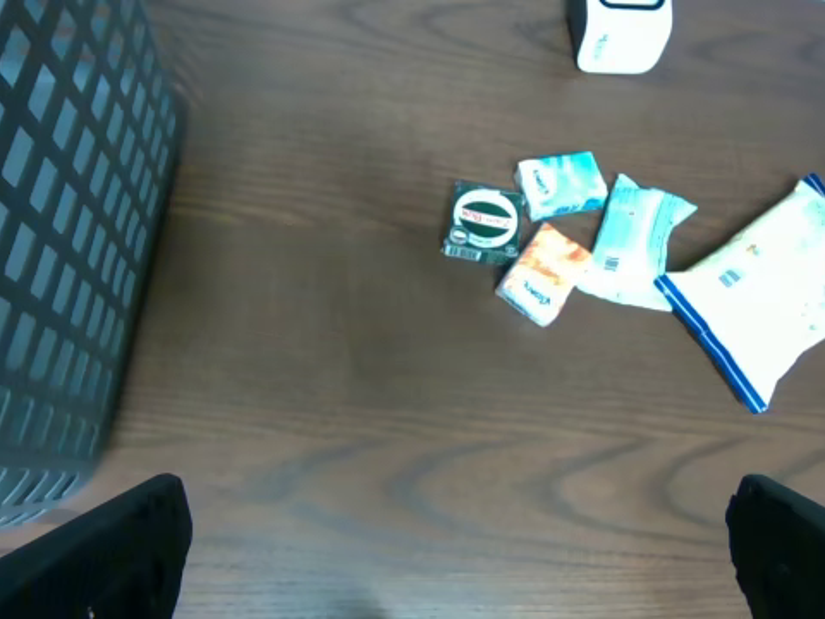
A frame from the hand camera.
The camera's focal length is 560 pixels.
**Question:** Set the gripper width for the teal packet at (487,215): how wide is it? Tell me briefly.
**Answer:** Roughly 0.057 m.

